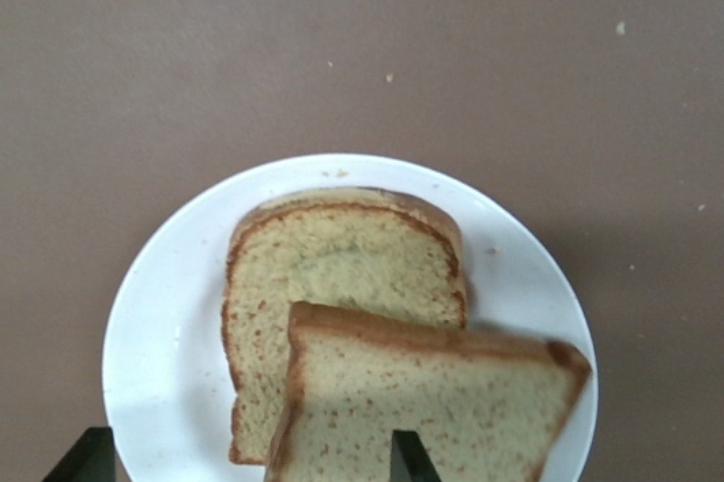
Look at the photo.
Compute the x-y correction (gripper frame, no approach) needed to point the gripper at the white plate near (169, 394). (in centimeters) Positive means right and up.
[-4.9, -2.0]
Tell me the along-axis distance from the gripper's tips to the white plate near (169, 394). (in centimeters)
9.8
